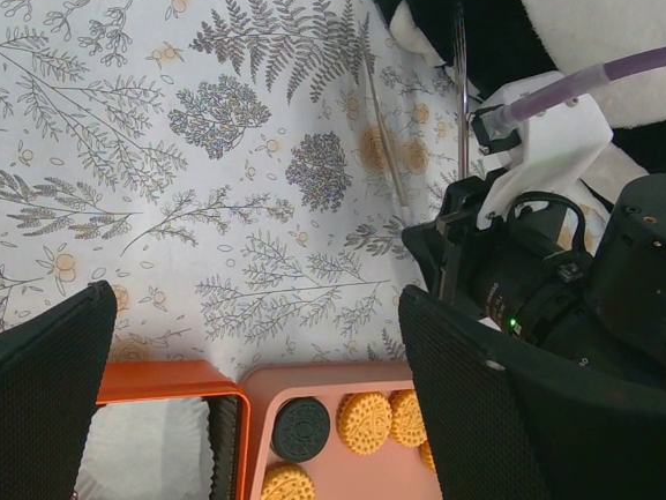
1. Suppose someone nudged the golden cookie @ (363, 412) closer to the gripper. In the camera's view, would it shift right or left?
left
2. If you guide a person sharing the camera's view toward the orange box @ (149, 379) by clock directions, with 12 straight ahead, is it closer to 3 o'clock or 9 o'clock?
9 o'clock
